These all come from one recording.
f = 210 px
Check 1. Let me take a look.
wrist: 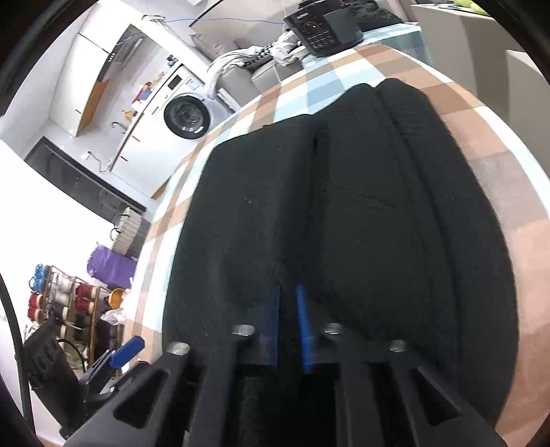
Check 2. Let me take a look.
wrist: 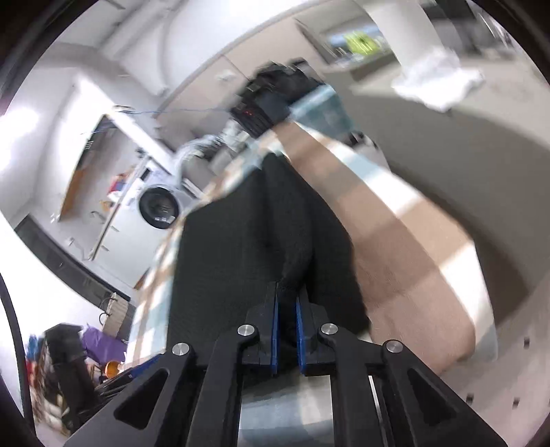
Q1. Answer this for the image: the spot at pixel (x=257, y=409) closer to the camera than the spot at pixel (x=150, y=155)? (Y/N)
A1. Y

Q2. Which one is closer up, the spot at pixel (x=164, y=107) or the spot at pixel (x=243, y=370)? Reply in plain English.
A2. The spot at pixel (x=243, y=370) is closest.

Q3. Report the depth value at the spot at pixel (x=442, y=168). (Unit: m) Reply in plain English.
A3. About 0.222 m from the camera.

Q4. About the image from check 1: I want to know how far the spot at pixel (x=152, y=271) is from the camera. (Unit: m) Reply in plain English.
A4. The depth is 0.348 m.

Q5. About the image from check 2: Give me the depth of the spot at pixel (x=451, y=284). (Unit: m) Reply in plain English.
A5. Close to 0.109 m.

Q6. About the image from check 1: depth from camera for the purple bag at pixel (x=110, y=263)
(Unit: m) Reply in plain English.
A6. It's roughly 1.165 m from the lens.

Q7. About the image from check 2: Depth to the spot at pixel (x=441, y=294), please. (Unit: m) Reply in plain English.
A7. Its depth is about 0.111 m.

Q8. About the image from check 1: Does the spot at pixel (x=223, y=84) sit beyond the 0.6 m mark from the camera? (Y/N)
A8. Y

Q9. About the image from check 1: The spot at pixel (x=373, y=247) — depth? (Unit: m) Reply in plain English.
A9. 0.135 m from the camera.

